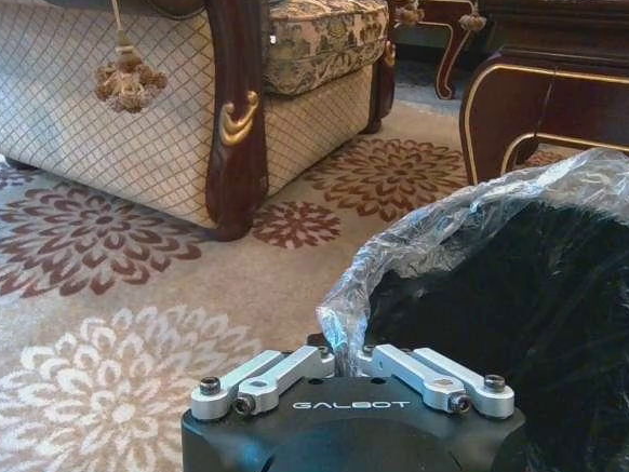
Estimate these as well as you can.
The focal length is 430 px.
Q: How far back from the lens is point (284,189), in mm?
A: 1183
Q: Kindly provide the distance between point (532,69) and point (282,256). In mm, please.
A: 566
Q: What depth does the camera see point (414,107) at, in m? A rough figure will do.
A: 1.87
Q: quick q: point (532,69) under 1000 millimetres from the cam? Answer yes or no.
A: yes
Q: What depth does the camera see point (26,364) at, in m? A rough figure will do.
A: 0.66
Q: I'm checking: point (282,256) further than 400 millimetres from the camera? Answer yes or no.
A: yes
